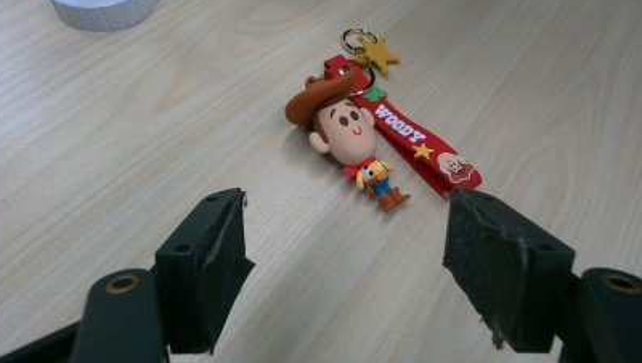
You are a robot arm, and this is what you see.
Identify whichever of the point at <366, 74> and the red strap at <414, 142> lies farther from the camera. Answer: point at <366, 74>
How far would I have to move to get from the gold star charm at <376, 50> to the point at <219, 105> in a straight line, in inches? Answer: 3.9
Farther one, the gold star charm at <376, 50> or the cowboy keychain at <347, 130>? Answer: gold star charm
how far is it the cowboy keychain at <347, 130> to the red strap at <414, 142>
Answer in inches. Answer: 1.5
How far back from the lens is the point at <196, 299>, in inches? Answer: 2.6
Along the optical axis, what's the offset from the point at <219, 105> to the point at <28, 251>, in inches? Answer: -1.8
